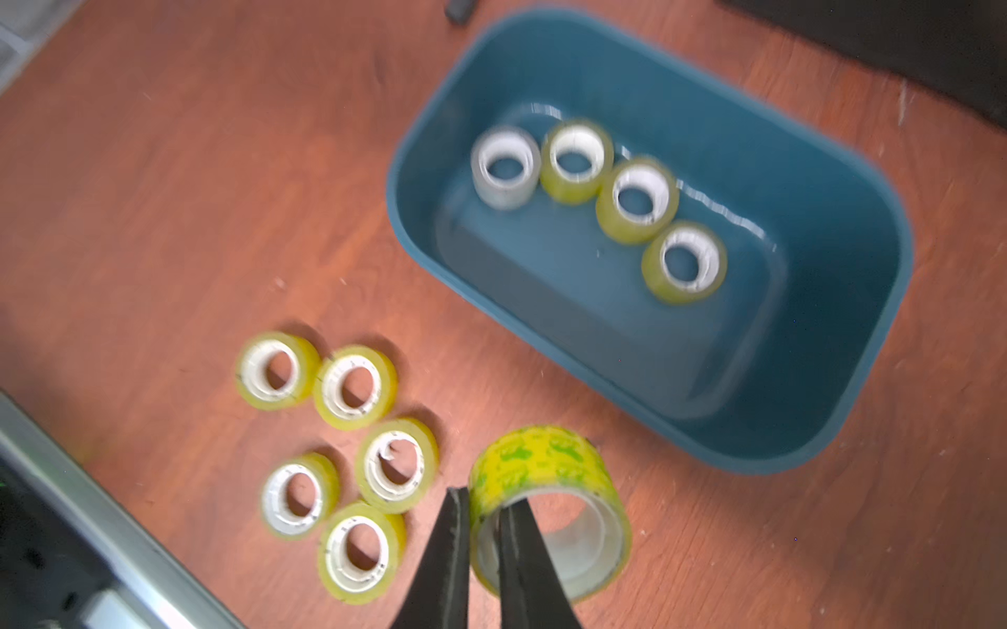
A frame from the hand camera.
how long is the box actually, not in the image
Use a full sentence.
Lengthwise, the box comes in at around 24.7 centimeters.

Hey, how wide's the box? Use a full sentence.
The span of the box from edge to edge is 16.7 centimeters.

Tell me the distance from the camera to the box. Use a full sentence.
The distance from the camera to the box is 16.4 centimeters.

